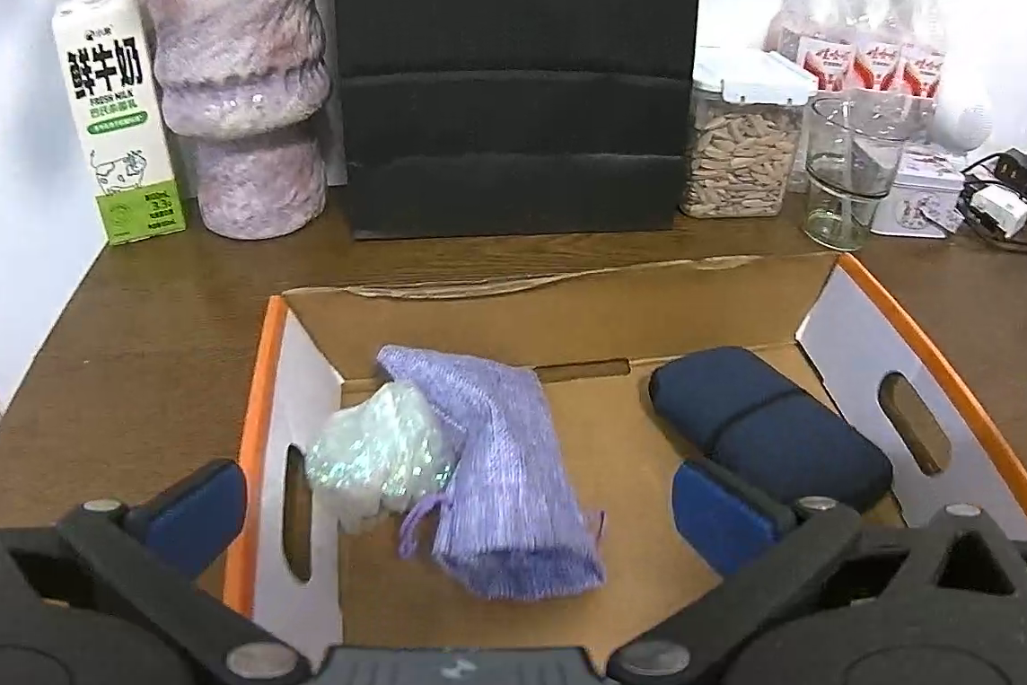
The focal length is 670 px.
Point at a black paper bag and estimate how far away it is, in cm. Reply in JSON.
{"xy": [516, 13], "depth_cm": 43.3}
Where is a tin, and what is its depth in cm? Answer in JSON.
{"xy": [920, 202], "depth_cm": 49.6}
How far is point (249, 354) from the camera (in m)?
0.415
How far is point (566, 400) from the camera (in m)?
0.370
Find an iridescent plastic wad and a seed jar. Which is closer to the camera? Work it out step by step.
Iridescent plastic wad: pixel (377, 453), depth: about 27.8 cm
Seed jar: pixel (741, 148), depth: about 49.6 cm
Comparison: 27.8 < 49.6
Closer: iridescent plastic wad
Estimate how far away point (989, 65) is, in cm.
54.5
